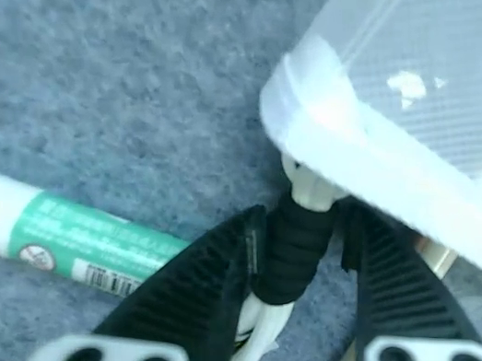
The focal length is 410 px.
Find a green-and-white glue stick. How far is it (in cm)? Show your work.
Pixel: (87, 245)
Endpoints: (64, 276), (88, 208)
Span in the image = √((88 − 64)² + (276 − 208)²) = 72 px
Real span ≈ 1.8 cm
Depth = focal length × real span ÷ span in the image = 410 × 1.8 ÷ 72 = 10.2 cm
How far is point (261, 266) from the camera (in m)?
0.111
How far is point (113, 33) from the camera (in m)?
0.107
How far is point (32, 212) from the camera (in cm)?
10.7
